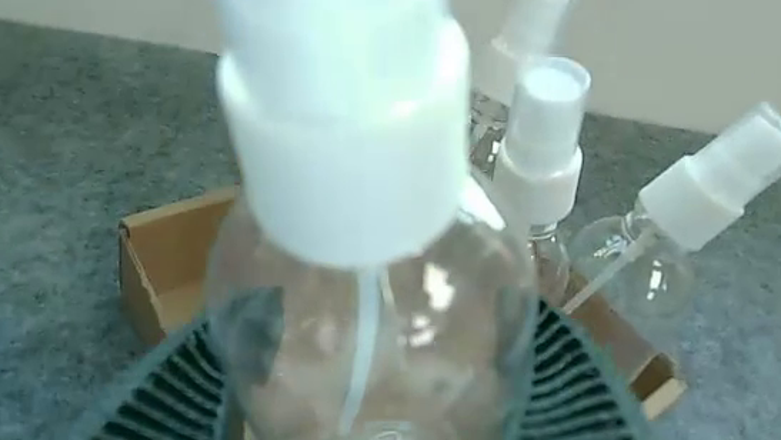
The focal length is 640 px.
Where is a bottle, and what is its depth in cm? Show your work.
Position in the image: (630, 256)
Edge pixels: (611, 304), (751, 109)
Span in the image = √((751 − 611)² + (304 − 109)²) = 240 px
Actual span ≈ 7.1 cm
Distance = focal length × actual span ÷ span in the image = 640 × 7.1 ÷ 240 = 18.9 cm
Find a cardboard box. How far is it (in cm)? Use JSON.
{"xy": [166, 240], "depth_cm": 24.1}
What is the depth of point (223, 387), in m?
0.094
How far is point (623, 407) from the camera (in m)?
0.088
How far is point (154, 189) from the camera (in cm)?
30.3
